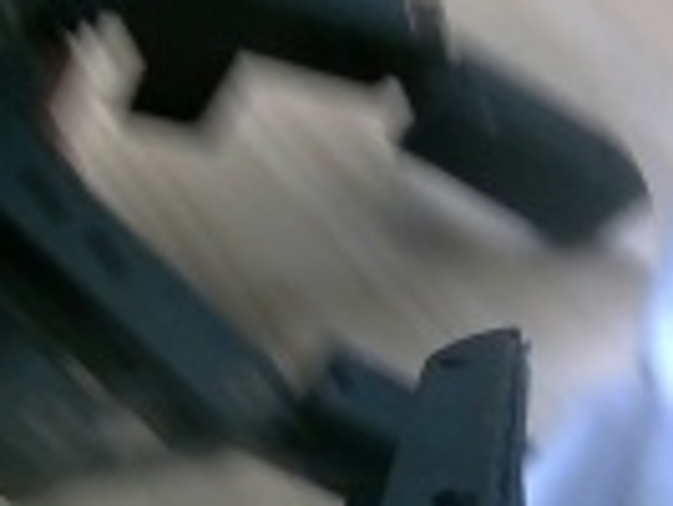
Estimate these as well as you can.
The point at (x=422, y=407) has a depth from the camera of 8.8 centimeters.
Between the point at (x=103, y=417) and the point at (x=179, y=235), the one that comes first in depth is the point at (x=103, y=417).
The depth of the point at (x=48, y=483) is 13.2 centimeters.
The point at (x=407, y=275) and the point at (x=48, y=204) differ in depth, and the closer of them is the point at (x=48, y=204).
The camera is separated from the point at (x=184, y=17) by 16.8 centimeters.
